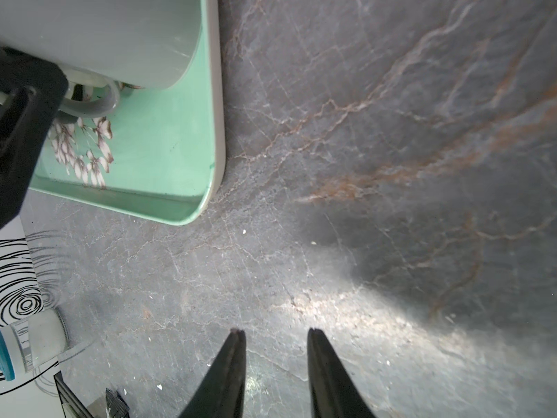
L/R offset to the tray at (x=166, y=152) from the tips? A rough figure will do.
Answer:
Left by 8 cm.
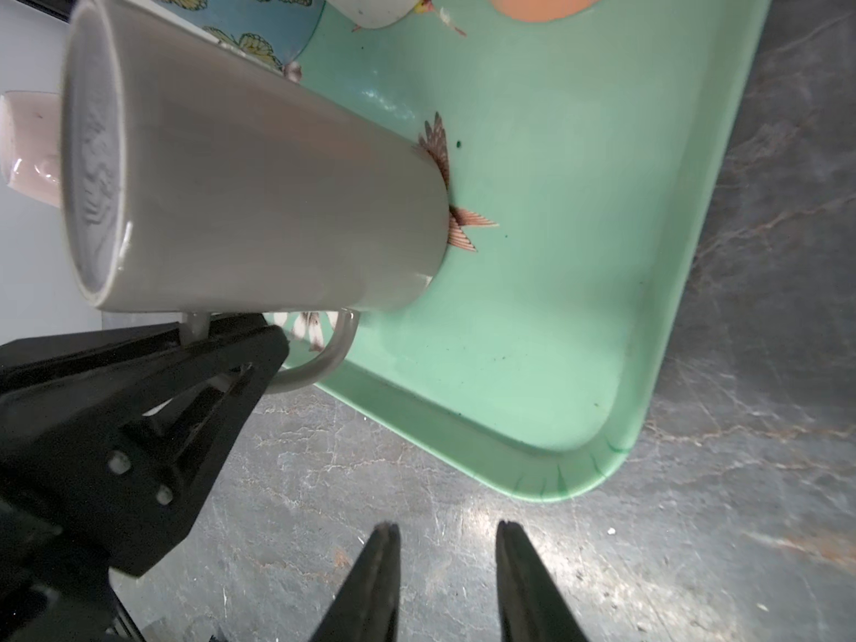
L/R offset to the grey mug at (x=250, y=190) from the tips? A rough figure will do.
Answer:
Left by 6 cm.
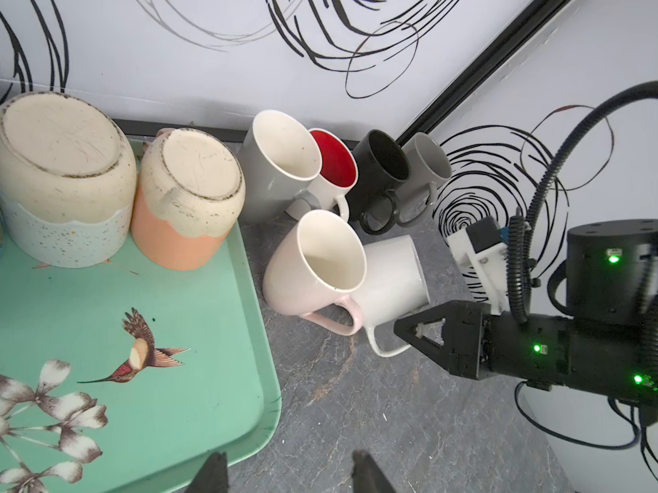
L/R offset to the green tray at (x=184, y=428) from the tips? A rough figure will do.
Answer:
Left by 9 cm.
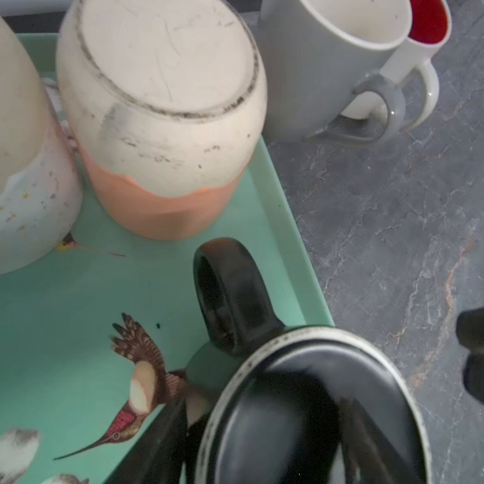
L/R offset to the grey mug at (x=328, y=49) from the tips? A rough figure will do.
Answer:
Right by 3 cm.
